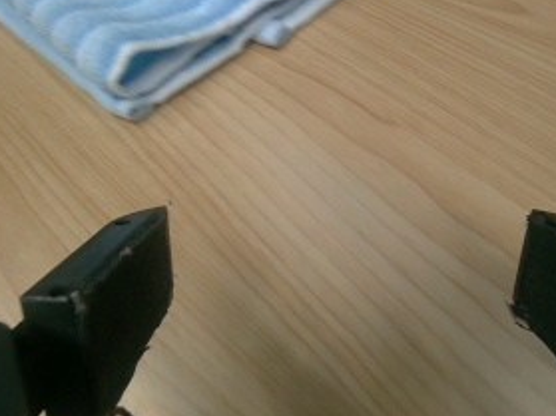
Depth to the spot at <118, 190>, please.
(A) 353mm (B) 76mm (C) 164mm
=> C
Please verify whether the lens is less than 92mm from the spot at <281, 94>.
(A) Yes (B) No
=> B
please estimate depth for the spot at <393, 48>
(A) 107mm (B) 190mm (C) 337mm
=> B
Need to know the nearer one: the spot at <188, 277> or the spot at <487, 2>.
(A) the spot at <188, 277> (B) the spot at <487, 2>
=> A
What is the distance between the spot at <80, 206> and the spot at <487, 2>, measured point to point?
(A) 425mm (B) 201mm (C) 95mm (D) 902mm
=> B
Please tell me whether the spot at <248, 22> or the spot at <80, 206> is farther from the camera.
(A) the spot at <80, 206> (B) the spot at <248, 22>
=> B
